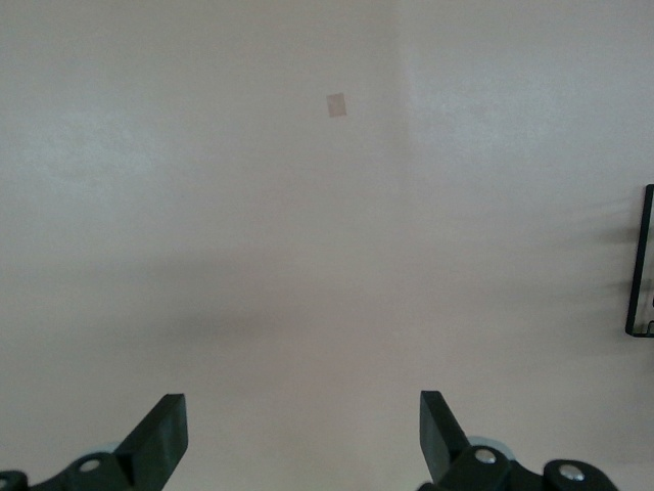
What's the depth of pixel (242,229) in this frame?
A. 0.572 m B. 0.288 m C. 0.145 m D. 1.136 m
A
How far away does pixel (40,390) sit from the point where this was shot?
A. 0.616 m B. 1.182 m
A
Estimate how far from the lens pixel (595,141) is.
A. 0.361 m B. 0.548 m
B
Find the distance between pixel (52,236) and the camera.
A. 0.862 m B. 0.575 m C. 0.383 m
B
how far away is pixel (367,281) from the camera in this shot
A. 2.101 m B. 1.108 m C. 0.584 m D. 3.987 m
C
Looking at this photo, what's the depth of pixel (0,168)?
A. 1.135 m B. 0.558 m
B
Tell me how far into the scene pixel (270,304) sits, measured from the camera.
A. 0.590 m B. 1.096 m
A
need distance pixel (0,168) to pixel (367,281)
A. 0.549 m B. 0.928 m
A
